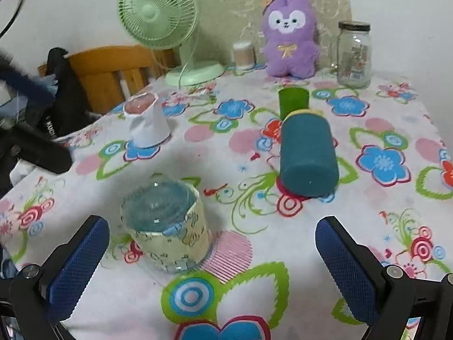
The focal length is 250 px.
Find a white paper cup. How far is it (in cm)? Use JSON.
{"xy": [145, 122], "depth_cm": 37.5}
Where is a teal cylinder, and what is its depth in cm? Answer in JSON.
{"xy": [306, 155], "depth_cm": 23.8}
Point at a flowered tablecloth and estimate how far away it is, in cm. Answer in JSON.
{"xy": [294, 276], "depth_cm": 18.4}
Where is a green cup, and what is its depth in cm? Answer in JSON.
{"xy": [293, 100], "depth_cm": 36.8}
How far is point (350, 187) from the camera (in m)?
0.25
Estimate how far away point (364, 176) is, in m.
0.26
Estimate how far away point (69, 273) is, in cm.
6.8
